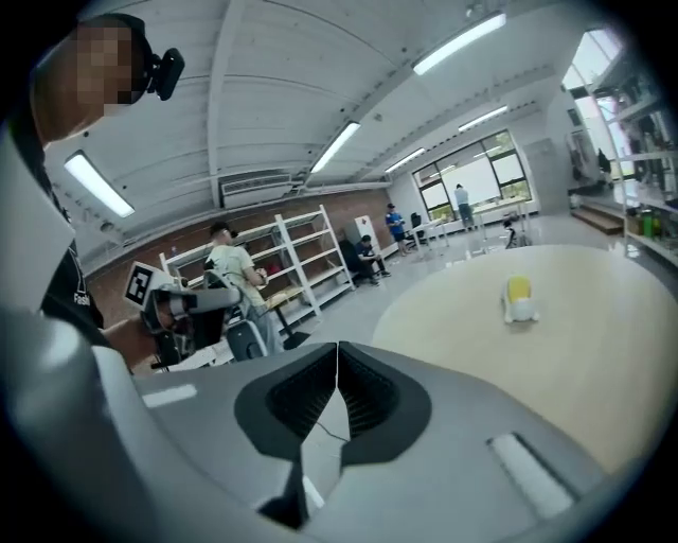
distance between point (421,278) and point (220,164) (feet): 12.5
sensor-to-point (313,159) distance (feet): 9.6
depth of point (307,121) (feet): 6.0
point (279,139) range from camera (feet): 6.6
